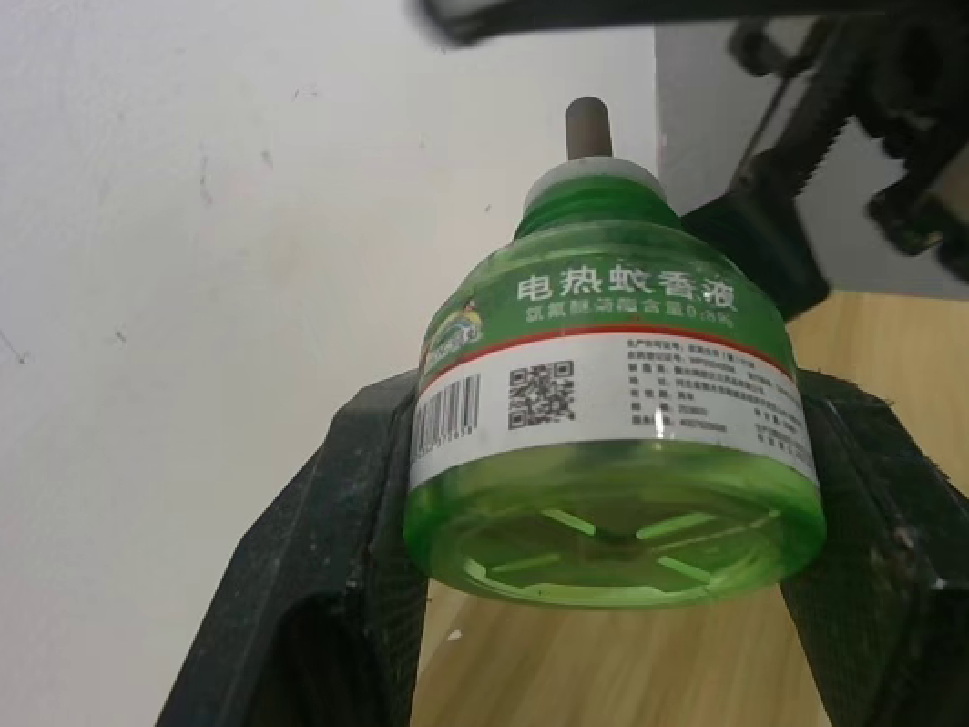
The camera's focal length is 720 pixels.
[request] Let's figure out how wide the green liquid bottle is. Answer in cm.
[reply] Approximately 3.9 cm.
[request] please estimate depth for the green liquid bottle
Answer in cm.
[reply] Approximately 6.1 cm.
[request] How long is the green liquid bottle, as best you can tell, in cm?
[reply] Approximately 5.6 cm.
